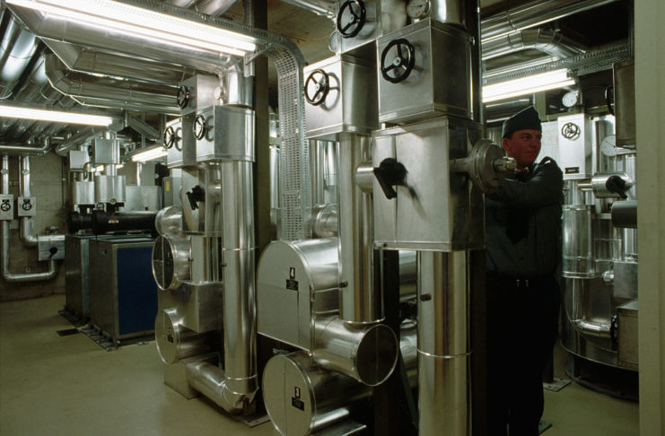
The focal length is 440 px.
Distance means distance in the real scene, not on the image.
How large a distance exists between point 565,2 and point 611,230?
1.83 m

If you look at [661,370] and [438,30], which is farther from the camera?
[438,30]

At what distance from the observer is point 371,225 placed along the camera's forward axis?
1899 mm

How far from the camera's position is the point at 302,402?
2.07 meters

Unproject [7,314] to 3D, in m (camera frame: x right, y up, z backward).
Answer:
(-4.55, -1.35, -6.15)

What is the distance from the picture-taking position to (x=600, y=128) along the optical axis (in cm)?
335

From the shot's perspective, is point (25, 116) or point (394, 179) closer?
point (394, 179)

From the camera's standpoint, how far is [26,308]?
21.6ft

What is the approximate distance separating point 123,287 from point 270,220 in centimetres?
235

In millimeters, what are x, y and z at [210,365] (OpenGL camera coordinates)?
(-891, -1078, -3209)

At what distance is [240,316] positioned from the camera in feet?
9.36

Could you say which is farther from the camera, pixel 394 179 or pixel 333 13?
pixel 333 13

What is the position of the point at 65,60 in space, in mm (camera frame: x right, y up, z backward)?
(-1859, 1095, -3055)

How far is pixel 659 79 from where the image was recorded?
2.78 feet

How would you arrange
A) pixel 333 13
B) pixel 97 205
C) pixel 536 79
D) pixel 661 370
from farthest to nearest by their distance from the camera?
pixel 97 205, pixel 536 79, pixel 333 13, pixel 661 370

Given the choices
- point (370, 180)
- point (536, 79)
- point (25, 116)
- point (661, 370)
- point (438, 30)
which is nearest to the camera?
point (661, 370)

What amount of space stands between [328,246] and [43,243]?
687 cm

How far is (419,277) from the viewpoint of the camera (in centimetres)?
158

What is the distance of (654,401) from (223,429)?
8.42 feet

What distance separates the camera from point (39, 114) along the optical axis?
13.7 feet

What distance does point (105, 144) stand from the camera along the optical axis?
20.3 ft

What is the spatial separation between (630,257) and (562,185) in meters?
1.64

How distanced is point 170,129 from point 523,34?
2527mm
